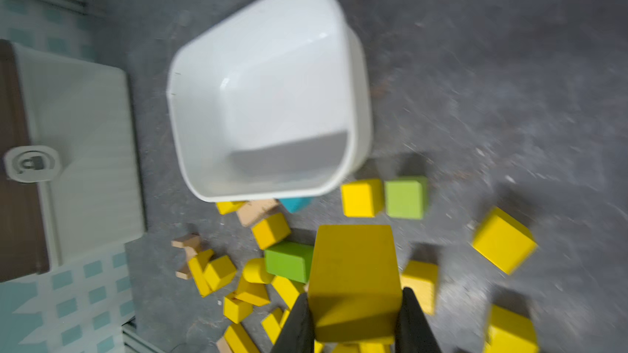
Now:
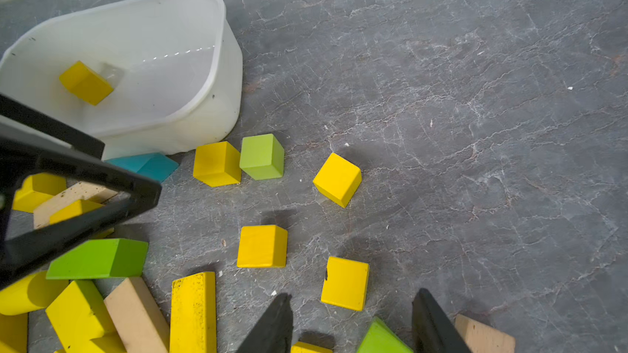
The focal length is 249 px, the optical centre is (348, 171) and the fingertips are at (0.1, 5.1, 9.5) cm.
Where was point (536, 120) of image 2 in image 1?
out of view
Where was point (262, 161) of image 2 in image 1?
[411, 210]
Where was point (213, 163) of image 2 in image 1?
[361, 208]
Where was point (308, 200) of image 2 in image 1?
[458, 239]
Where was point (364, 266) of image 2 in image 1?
[533, 343]
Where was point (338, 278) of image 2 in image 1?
[503, 349]
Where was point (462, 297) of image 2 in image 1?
out of view
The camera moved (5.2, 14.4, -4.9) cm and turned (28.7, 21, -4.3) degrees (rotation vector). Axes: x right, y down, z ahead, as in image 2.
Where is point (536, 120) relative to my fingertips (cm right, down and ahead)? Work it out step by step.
Match in image 1: out of view, so can't triangulate
Depth by eye ≈ 23.9 cm
Right of the camera ≈ 18.1 cm
Down from the camera ≈ -4.5 cm
From the fingertips = (right, down, depth) − fingertips = (18.1, -4.5, 23.9) − (0.1, 5.1, 9.5) = (18.0, -9.6, 14.4) cm
If I closed now, would that point be between the fingertips? no
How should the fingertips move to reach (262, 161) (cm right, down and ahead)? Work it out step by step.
Match in image 1: (411, 210)
Lens distortion: small
With the camera's turn undone = (411, 210) rotated by (-28.7, -21, 4.3) degrees = (311, 363)
Parallax in y = 363 − 161 = 202 px
Pixels from centre = 363 − 171 = 192 px
Depth = (focal length × move down − pixels from centre × move ahead) / parallax = (249 × 14.4 − 192 × (-4.9)) / 202 = (3585.6 − (-940.8)) / 202 = 4526.4 / 202 = 22.4 cm
Right of the camera = (x − centre x) × depth / focal length = (262 − 348) × 22.4 / 249 = -7.7 cm
Down from the camera = (y − centre y) × depth / focal length = (161 − 171) × 22.4 / 249 = -0.9 cm
From the fingertips = (right, down, depth) − fingertips = (-7.7, -0.9, 22.4) − (0.1, 5.1, 9.5) = (-7.8, -6.0, 12.9) cm
If I closed now, would that point be between the fingertips? no
